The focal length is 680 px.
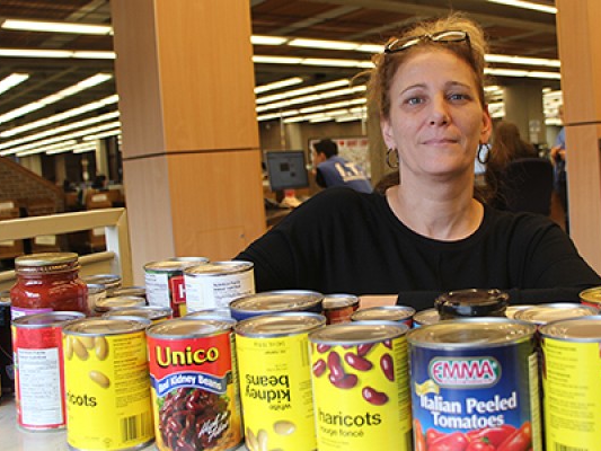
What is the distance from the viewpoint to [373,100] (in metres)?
1.95

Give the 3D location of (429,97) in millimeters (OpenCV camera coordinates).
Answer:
(300, -299, 1577)

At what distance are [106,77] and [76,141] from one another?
17.6 m

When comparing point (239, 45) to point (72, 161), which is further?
point (72, 161)

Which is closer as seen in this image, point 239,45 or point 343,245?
point 343,245

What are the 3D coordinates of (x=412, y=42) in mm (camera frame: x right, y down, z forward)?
(273, -448, 1649)

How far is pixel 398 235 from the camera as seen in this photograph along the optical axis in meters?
1.71

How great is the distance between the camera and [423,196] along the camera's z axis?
64.9 inches

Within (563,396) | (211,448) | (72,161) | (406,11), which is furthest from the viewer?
(72,161)

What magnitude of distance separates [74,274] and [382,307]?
53 cm

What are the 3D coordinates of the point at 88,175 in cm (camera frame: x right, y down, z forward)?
(-1016, -241, 3242)

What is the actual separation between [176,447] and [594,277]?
963 millimetres

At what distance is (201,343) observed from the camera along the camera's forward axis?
788mm

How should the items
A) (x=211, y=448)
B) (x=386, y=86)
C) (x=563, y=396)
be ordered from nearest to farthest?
(x=563, y=396) < (x=211, y=448) < (x=386, y=86)

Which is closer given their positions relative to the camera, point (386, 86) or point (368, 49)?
point (386, 86)

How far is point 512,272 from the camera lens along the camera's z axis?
5.44 ft

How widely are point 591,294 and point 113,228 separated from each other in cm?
153

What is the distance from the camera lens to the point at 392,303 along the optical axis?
1192 mm

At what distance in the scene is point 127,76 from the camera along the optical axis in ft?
10.9

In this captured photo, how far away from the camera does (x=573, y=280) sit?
1405 mm

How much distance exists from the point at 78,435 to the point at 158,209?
8.17 feet

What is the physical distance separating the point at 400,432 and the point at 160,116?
106 inches

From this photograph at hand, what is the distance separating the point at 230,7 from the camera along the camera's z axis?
3.41m
